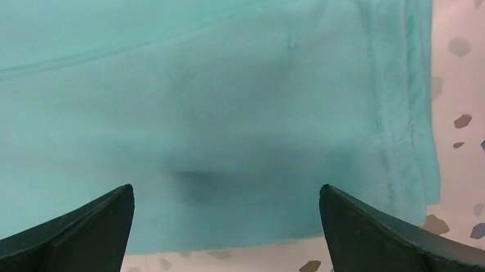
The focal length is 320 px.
> Should the hand be moved left or right to match up with the teal cloth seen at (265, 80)?
Options: right | left
right
> Given the gripper's current pointing direction, how far ahead of the fingertips is the teal cloth?
Options: 0.034 m | 0.051 m
0.051 m
